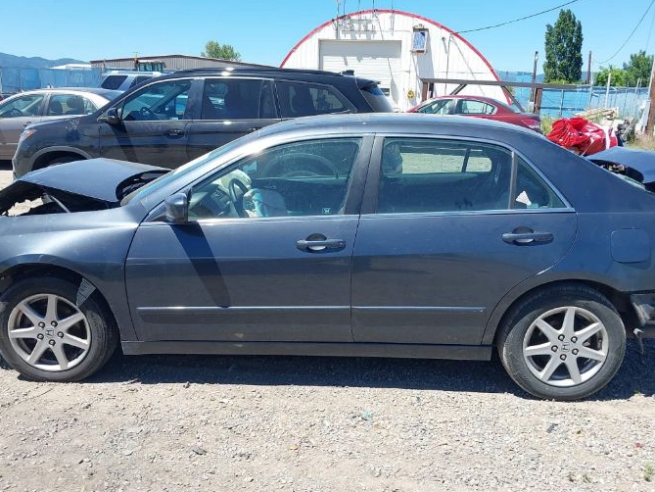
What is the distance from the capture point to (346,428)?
361 centimetres

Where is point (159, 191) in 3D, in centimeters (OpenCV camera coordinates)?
(-107, -34, 399)

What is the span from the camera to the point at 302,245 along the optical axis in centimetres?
375

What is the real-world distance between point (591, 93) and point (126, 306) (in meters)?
30.4

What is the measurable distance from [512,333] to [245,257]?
5.51ft

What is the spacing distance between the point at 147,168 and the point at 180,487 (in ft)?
9.36

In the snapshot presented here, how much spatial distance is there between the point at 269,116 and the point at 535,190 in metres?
4.42

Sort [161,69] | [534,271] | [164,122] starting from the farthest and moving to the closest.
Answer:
[161,69]
[164,122]
[534,271]

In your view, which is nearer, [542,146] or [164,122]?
[542,146]

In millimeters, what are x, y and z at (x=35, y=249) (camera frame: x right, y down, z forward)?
(-1807, 21, 3922)

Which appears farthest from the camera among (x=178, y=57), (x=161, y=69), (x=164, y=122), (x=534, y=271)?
(x=178, y=57)

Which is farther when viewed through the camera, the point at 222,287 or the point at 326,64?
the point at 326,64

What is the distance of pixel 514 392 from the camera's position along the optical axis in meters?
4.02

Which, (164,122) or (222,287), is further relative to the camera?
(164,122)

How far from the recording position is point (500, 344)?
3.85 m

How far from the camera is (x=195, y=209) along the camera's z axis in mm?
3917

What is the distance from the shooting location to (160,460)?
131 inches

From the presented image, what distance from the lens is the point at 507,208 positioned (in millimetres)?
3790

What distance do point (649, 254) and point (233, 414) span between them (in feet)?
8.68

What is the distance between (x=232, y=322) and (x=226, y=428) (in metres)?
0.64

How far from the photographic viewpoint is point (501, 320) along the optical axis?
3.84 meters

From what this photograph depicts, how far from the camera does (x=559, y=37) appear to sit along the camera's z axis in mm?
61565

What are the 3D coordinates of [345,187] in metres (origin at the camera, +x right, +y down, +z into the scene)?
(0.11, -0.36, 3.87)
